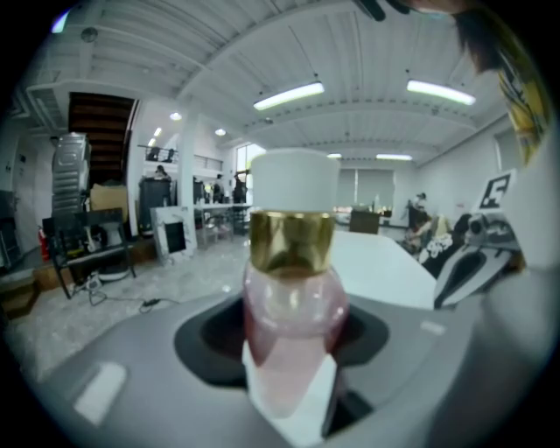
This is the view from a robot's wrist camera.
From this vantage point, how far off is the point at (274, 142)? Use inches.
About 158.4 inches from the camera.
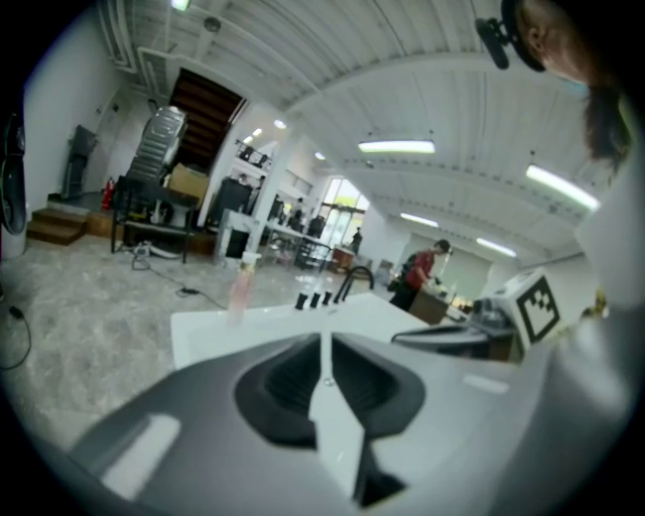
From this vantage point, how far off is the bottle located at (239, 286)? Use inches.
About 15.3 inches from the camera.
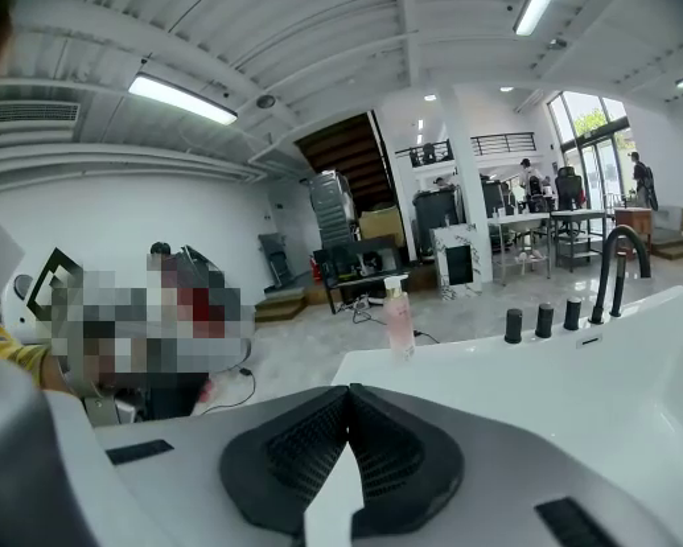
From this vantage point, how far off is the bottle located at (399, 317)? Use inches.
About 17.9 inches from the camera.
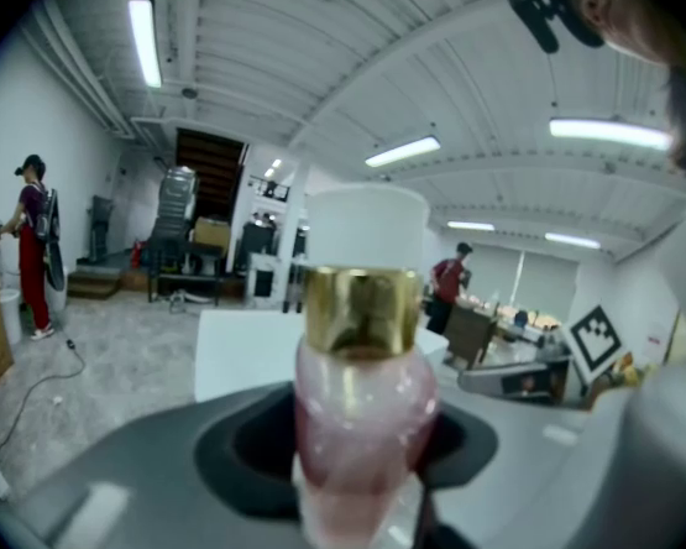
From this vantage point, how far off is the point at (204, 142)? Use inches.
About 99.6 inches from the camera.
